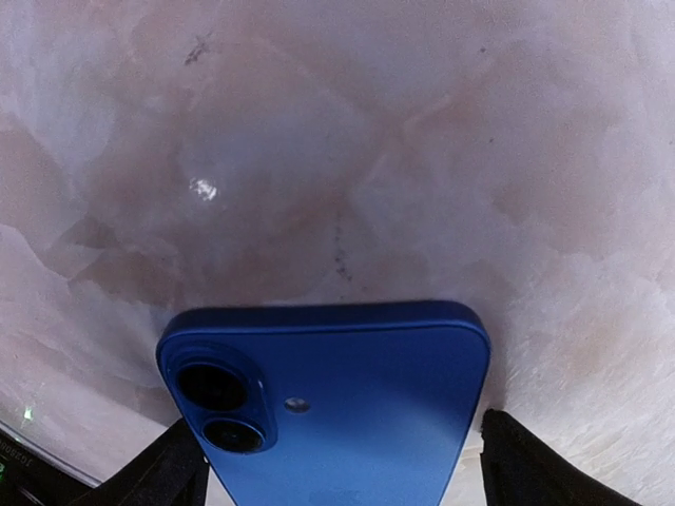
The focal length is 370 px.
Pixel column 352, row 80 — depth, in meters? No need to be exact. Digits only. 0.05
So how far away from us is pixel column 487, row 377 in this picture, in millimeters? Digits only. 84
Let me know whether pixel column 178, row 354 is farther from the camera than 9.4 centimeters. no
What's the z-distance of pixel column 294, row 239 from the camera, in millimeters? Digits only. 66
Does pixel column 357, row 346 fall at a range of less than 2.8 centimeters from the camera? no
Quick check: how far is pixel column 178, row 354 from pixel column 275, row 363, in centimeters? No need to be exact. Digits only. 2
